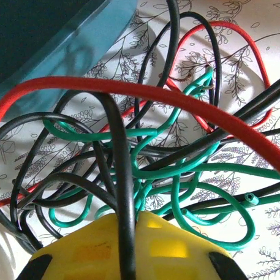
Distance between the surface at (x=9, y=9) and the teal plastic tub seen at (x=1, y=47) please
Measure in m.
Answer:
0.031 metres
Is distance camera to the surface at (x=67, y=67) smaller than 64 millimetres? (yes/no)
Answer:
no
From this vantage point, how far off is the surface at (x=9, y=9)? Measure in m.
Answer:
0.172 metres
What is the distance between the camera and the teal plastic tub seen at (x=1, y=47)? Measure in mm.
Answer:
168 millimetres
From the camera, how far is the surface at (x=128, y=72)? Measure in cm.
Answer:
16.8 centimetres
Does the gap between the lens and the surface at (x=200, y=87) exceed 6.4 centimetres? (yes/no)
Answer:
yes
